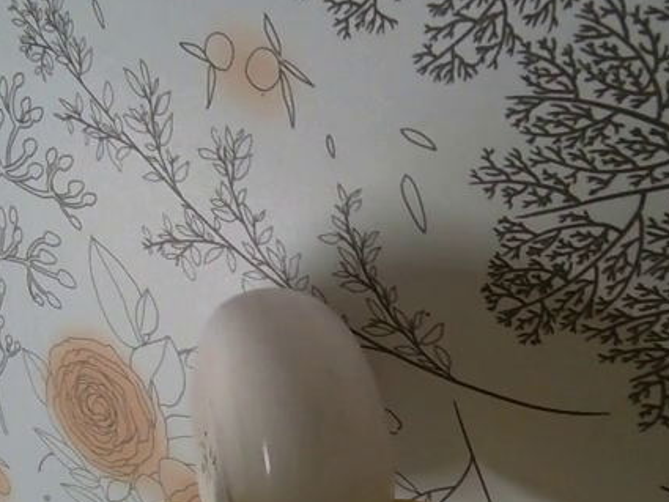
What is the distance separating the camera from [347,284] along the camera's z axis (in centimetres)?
10.5

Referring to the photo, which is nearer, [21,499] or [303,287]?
[303,287]

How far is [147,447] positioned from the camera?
0.461ft

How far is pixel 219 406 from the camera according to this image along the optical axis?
0.256ft

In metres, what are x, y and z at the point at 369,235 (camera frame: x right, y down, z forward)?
(0.005, -0.002, 0.101)

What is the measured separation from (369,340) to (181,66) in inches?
2.30

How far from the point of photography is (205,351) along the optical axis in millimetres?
87

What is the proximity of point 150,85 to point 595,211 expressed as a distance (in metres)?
0.08

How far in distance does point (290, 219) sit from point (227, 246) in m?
0.01

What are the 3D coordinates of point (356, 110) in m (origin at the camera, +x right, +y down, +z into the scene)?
(0.003, -0.021, 0.097)

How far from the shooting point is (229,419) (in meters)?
0.08

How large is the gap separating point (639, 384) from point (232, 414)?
57 mm

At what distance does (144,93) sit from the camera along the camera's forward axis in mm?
114

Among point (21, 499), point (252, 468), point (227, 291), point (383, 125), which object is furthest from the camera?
point (21, 499)

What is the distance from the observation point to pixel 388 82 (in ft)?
0.31

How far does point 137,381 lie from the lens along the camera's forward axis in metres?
0.14

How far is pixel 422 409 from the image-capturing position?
105mm

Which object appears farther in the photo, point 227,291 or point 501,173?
point 227,291

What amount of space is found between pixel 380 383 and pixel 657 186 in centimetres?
5.2

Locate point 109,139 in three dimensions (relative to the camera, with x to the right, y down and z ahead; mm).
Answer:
(-45, -22, 121)

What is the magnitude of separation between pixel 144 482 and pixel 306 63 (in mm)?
107

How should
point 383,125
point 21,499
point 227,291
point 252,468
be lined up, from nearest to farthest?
point 252,468, point 383,125, point 227,291, point 21,499
